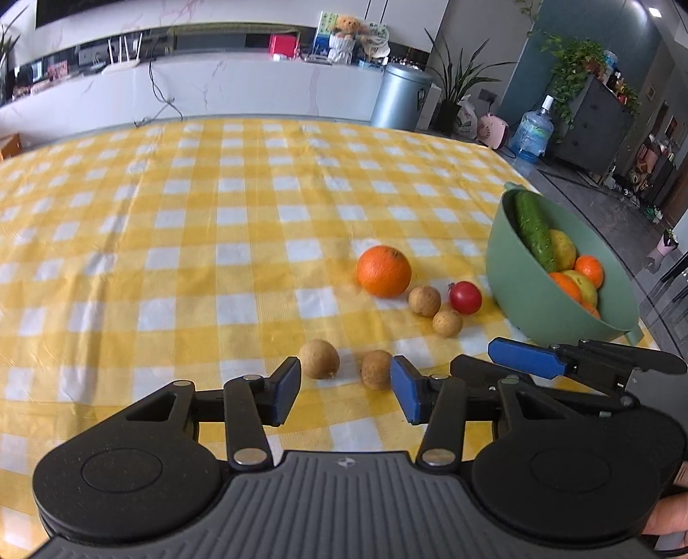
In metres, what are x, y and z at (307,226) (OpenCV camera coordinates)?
(-0.037, -0.060, 0.310)

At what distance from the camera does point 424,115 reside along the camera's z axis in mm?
1742

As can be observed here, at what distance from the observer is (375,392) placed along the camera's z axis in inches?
8.36

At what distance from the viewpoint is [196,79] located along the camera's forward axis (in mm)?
1208

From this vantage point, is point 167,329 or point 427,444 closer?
point 427,444

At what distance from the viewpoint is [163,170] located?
326 millimetres

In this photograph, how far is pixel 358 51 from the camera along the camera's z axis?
4.898 ft

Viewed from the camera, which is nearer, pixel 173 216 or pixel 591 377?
pixel 591 377

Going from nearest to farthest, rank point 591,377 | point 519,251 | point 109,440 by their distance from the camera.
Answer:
point 109,440 < point 591,377 < point 519,251

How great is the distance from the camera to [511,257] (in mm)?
247

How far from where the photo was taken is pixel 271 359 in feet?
0.69

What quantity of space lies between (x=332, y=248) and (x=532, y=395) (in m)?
0.23

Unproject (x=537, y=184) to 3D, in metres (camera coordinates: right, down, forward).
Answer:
(1.309, -0.702, 1.816)

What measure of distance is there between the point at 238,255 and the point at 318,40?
1785 mm

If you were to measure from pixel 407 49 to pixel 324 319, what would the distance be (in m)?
2.09

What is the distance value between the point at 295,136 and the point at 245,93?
1.27 m

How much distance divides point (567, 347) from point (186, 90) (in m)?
1.74

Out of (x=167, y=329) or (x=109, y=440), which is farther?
(x=167, y=329)

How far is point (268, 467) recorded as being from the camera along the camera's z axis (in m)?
0.06

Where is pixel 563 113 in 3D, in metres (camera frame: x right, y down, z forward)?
(1.813, -1.443, 1.909)

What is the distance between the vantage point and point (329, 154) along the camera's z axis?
0.42 m

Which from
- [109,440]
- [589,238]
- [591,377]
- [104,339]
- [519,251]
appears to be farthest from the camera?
[589,238]

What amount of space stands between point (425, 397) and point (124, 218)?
31.7 cm
